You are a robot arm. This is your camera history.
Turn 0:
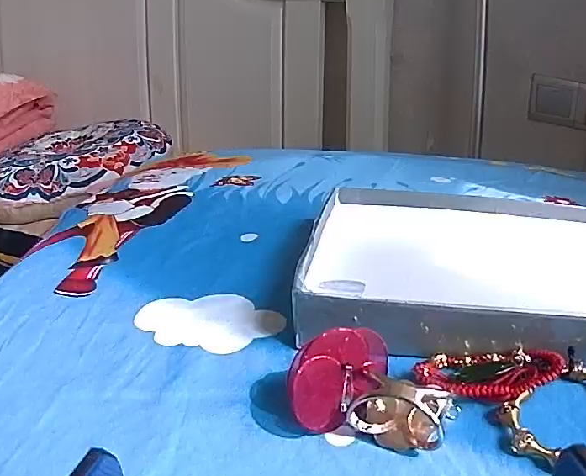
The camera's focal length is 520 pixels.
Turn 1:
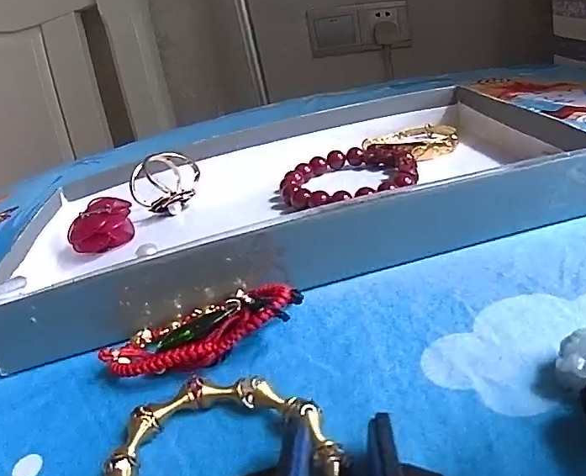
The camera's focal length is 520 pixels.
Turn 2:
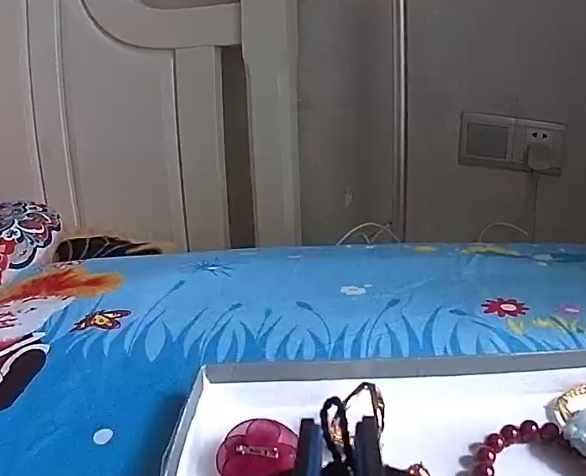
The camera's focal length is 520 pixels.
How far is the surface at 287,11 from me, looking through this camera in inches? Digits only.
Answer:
29.3
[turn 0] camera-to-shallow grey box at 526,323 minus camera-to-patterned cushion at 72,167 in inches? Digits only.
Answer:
-19.8
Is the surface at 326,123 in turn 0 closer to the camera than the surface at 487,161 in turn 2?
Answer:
No.
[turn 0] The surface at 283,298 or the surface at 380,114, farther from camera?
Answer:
surface at 380,114
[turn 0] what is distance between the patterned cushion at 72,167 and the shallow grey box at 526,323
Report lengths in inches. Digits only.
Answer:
27.1
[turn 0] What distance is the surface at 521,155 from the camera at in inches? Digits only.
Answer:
35.8
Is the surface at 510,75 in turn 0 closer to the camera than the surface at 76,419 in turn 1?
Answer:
No.
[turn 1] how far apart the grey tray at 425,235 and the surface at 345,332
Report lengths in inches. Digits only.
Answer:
2.2
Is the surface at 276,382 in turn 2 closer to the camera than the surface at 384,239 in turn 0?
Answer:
Yes.
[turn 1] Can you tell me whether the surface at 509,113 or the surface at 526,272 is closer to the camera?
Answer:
surface at 526,272
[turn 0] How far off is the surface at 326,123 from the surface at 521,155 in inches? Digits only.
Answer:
14.9
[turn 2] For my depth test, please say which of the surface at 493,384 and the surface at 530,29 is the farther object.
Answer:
surface at 530,29
